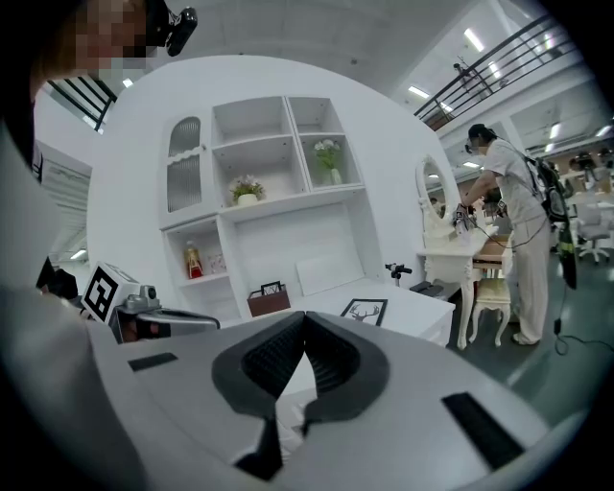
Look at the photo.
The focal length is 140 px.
### Identify the one closer to the camera: the spot at pixel (386,244) or the spot at pixel (373,211).
The spot at pixel (373,211)

### Depth of the spot at pixel (293,186) from the viewer (centimeters)?
Approx. 84.3 centimeters

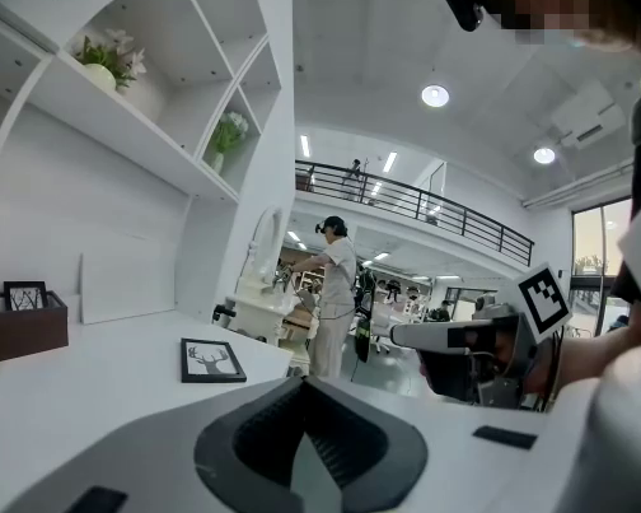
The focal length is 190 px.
### Identify the one closer to the camera: the spot at pixel (257,219) or the spot at pixel (148,358).
The spot at pixel (148,358)

### Depth of the spot at pixel (176,211) from the viewer (centimeters)?
Approx. 65.9 centimeters

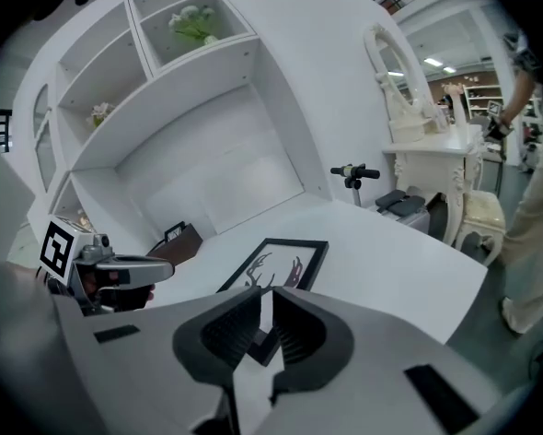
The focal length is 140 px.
### Identify the one closer to the camera: the spot at pixel (242,240) or the spot at pixel (261,270).
The spot at pixel (261,270)

### Depth of the spot at pixel (324,137) from the viewer (centimeters)?
Approx. 58.0 centimeters

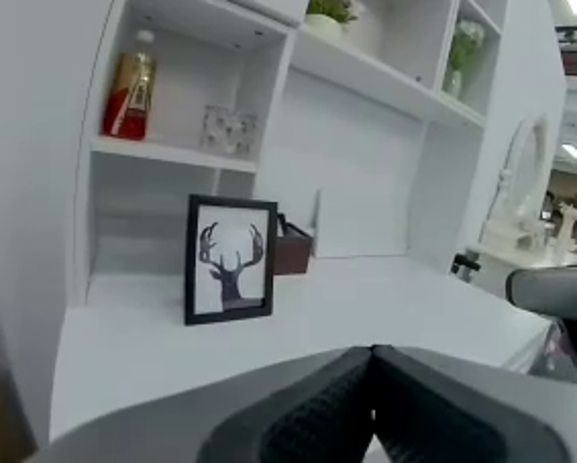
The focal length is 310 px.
### Identify the one closer to the camera: the spot at pixel (198,192) or the spot at pixel (333,168).
The spot at pixel (198,192)

### Depth of the spot at pixel (433,129) from the viewer (centimeters)?
Approx. 97.4 centimeters

